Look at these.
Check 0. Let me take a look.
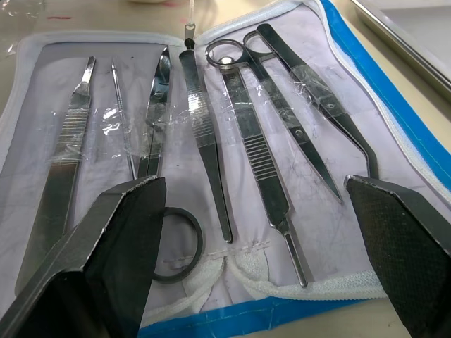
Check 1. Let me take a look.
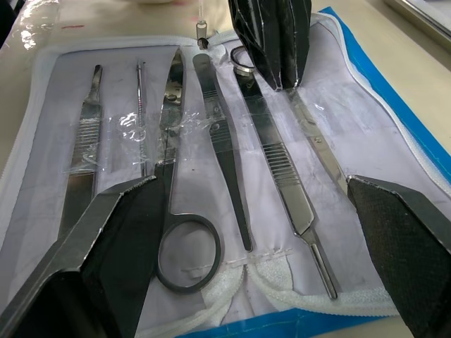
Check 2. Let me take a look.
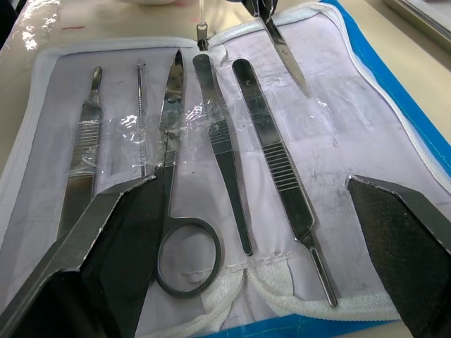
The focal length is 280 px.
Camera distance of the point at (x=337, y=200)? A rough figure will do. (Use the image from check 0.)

Around 10 centimeters.

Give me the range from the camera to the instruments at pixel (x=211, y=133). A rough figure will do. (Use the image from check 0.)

Around 12 centimeters.

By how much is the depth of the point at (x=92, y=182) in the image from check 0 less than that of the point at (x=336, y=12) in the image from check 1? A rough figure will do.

7 centimeters.

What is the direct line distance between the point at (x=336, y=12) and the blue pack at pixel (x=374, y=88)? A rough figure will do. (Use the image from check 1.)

Around 7 centimeters.

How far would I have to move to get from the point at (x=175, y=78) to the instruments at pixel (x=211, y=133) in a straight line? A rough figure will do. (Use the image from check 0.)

Around 4 centimeters.

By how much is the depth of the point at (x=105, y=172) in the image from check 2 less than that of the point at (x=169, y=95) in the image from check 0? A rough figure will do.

3 centimeters.

